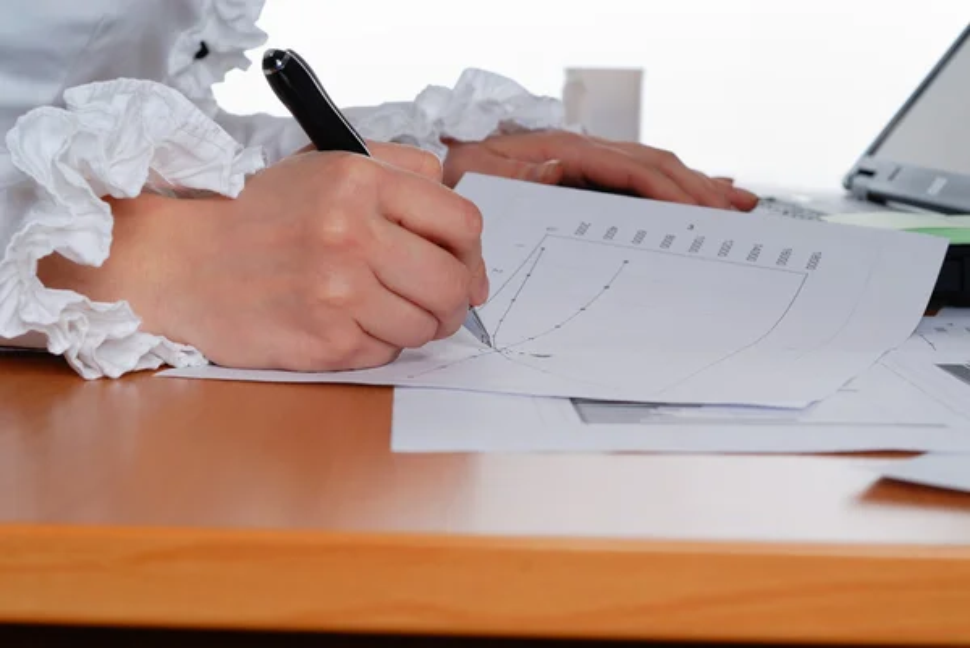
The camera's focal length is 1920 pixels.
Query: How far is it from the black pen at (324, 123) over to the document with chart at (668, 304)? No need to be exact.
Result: 13 centimeters
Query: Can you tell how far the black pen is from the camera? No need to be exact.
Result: 64 centimeters
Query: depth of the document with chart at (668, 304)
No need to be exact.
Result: 66 centimeters
